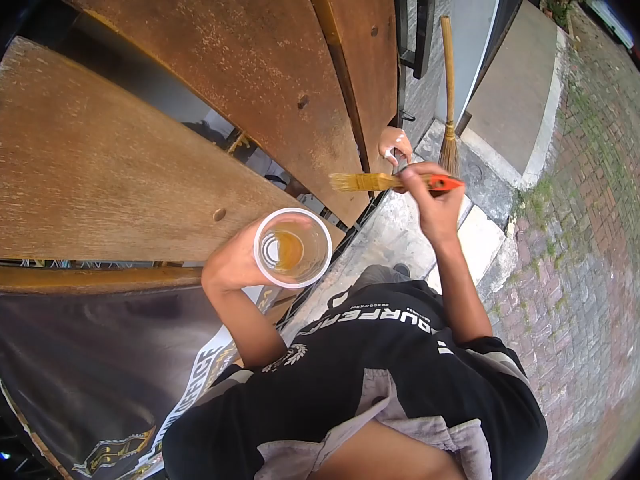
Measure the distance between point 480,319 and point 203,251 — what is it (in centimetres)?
42.0

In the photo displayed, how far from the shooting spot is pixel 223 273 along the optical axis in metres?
0.282

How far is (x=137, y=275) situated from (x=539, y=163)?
2.254 meters

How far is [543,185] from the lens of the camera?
4.102 feet

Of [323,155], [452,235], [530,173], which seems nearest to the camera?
[452,235]

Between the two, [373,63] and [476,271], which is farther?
[476,271]

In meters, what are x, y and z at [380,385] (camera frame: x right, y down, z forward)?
(0.052, 0.125, 0.180)

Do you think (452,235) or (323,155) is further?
(323,155)

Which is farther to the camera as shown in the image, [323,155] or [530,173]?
[530,173]

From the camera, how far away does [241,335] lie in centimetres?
33.7

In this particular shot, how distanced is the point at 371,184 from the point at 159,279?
0.974 ft

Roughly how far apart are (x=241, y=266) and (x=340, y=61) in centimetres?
29.7

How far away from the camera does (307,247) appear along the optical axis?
13.14 inches

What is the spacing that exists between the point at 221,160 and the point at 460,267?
321mm

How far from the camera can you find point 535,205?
49.63 inches

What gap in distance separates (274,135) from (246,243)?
0.133 metres

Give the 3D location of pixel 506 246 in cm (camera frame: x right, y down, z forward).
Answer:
(124.8, 3.7, 129.6)

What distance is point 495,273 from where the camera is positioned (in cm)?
129.6

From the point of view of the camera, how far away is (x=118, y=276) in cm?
19.2

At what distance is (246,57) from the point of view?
158 mm

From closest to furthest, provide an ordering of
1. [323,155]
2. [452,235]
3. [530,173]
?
[452,235] < [323,155] < [530,173]

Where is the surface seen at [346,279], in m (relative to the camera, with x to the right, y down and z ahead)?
(0.155, 0.231, 1.418)

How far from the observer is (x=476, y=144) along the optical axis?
134.0 centimetres
